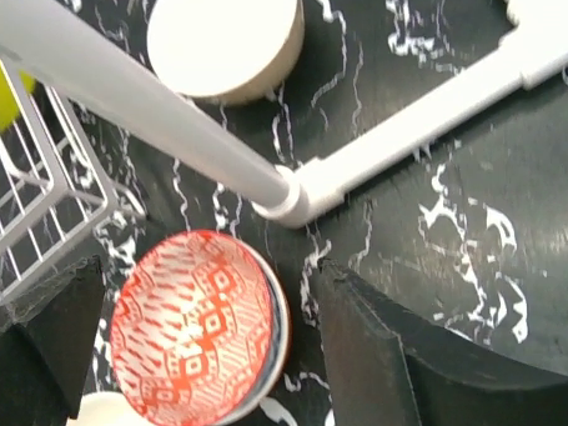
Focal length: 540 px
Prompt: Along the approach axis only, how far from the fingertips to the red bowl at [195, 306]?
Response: That'd be 107 mm.

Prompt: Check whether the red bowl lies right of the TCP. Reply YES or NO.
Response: NO

